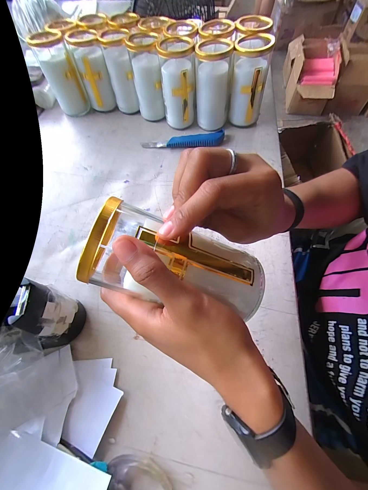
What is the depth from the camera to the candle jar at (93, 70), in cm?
46.6
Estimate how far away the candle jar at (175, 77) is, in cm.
42.7
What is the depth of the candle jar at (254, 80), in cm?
41.4
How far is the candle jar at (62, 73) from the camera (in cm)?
46.1
